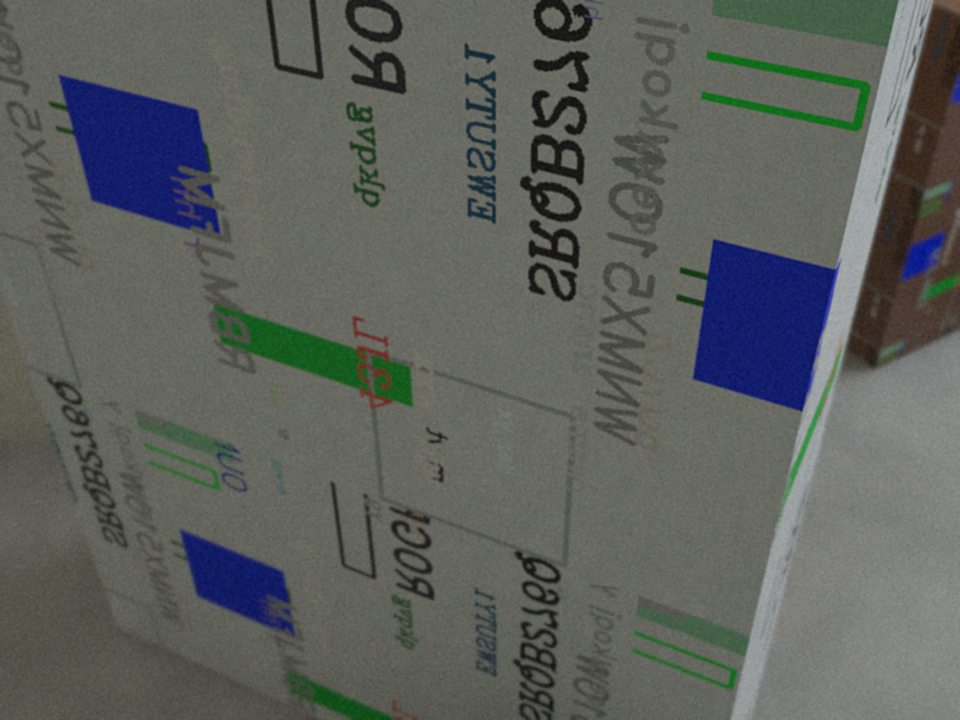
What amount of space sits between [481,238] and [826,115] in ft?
0.224

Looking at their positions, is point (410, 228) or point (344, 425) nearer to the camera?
point (410, 228)

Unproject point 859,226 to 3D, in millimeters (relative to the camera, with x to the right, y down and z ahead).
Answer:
(66, -23, 200)

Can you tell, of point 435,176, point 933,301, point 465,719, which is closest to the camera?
point 435,176

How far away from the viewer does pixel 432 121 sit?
0.201 m

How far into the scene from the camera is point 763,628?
278mm

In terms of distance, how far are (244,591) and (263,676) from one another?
0.042 m

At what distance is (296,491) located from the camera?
0.948 feet

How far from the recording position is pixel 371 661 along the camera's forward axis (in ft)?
1.059

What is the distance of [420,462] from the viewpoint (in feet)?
0.850

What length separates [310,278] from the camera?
0.785ft

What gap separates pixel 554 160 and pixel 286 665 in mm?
211

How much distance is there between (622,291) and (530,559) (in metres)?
0.083

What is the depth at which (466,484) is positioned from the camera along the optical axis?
0.841ft

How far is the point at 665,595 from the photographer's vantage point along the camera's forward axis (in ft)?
0.814

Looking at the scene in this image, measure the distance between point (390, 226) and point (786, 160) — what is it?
3.09 inches

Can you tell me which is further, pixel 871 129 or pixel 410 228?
pixel 410 228

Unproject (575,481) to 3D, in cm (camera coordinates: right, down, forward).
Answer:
(2.0, 2.5, 23.9)

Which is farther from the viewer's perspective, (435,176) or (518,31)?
(435,176)

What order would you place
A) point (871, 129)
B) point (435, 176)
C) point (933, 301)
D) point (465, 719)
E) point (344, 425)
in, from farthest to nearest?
point (933, 301)
point (465, 719)
point (344, 425)
point (435, 176)
point (871, 129)

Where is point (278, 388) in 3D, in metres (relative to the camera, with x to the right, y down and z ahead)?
(-0.047, 0.007, 0.267)

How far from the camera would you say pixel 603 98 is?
7.19 inches

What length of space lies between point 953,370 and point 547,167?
0.347m
